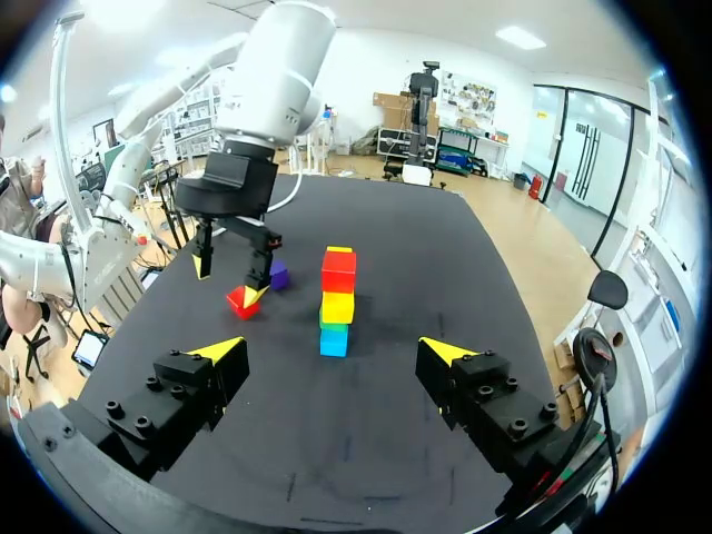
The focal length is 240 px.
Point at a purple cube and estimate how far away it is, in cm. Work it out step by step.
Location: (278, 272)
Edges: (279, 260), (279, 289)
Apparent size = 289 - 260 = 29 px
Real size ≈ 4.4 cm
Distance = focal length × real size / apparent size = 240 × 4.4 / 29 = 36.4 cm
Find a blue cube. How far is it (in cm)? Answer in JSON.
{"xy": [335, 342], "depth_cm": 25.4}
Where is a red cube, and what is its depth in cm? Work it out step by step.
Location: (339, 264)
Edges: (337, 291), (340, 251)
Apparent size = √((340 - 337)² + (291 - 251)²) = 40 px
Real size ≈ 3.9 cm
Distance = focal length × real size / apparent size = 240 × 3.9 / 40 = 23.4 cm
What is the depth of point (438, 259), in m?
0.418
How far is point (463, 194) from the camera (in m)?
2.630
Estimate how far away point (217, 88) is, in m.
3.094
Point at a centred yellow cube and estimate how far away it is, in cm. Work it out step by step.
Location: (337, 305)
Edges: (322, 307), (354, 307)
Apparent size = 354 - 322 = 32 px
Real size ≈ 3.2 cm
Distance = focal length × real size / apparent size = 240 × 3.2 / 32 = 24.0 cm
